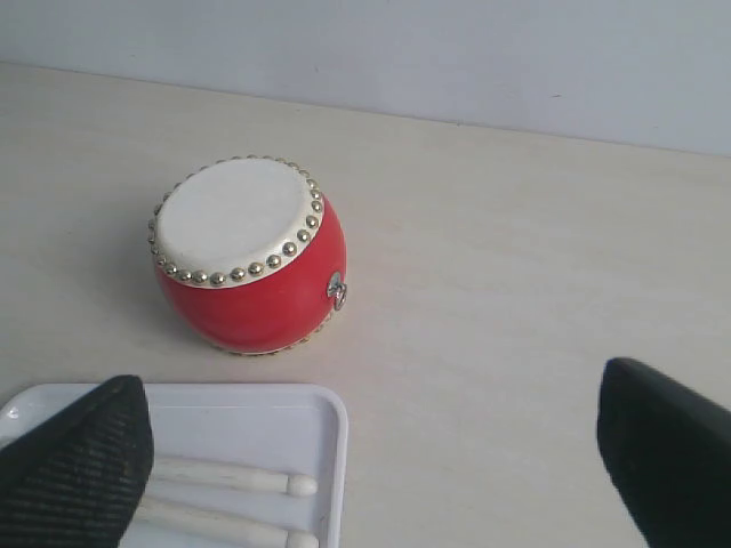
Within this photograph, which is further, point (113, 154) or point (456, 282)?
point (113, 154)

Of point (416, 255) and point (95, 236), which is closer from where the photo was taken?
point (416, 255)

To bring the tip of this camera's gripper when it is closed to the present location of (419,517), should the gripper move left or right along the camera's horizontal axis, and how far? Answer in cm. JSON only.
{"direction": "right", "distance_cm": 3.3}

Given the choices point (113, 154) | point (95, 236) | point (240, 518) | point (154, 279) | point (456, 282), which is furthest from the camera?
point (113, 154)

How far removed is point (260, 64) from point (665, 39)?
40.5 centimetres

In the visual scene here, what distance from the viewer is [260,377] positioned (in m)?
0.423

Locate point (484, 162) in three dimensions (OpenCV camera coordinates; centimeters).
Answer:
(11.9, -8.7, 55.3)

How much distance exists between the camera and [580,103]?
1.746 feet

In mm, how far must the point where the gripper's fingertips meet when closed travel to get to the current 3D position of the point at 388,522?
264

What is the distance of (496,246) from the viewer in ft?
1.575

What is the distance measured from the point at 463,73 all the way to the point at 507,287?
0.228m

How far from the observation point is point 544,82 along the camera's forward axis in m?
0.530

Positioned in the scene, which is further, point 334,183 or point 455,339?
point 334,183

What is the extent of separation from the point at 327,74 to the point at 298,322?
32.5 cm

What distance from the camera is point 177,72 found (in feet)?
2.298

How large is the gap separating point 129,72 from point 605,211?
23.59 inches

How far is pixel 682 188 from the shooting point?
1.636ft

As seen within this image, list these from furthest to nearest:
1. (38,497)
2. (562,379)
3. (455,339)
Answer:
(455,339)
(562,379)
(38,497)

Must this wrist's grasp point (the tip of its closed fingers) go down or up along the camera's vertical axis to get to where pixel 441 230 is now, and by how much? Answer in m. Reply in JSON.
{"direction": "up", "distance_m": 0.052}

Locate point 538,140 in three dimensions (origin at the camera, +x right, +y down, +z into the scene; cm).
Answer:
(17.4, -11.0, 56.4)

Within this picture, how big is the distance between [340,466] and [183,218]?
197mm

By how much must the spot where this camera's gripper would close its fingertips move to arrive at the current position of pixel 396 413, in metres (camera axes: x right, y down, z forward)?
(0.021, 0.080, 0.272)

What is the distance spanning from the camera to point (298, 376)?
42.1 cm

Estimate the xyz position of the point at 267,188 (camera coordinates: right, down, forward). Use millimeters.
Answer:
(-68, -44, 400)

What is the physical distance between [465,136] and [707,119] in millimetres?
214

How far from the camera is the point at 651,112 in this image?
1.685ft

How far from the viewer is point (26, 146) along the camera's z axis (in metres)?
0.662
